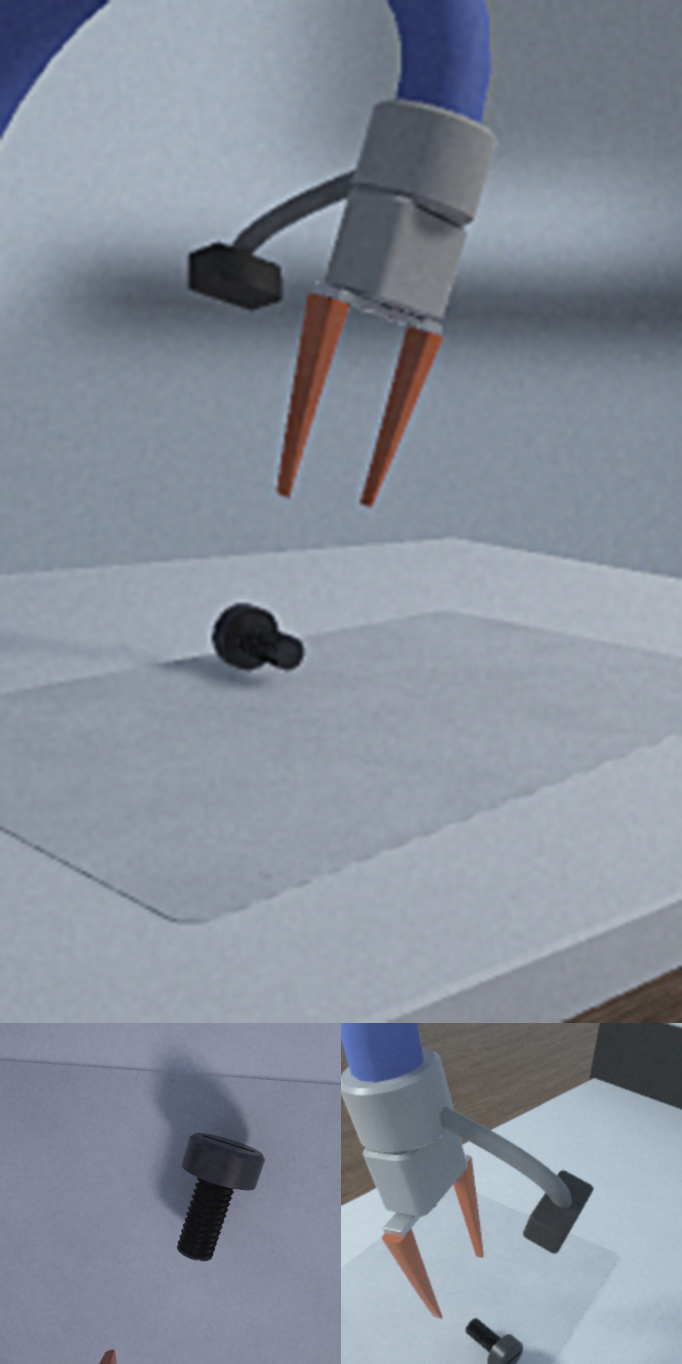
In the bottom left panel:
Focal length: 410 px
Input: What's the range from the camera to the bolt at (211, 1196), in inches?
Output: 7.7 in
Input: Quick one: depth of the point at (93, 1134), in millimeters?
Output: 231 mm
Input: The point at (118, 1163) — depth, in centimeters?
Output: 23.2 cm
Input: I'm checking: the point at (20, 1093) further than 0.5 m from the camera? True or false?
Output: False
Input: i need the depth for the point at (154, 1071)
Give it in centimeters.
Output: 21.7 cm
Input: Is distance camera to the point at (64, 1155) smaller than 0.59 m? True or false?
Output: True
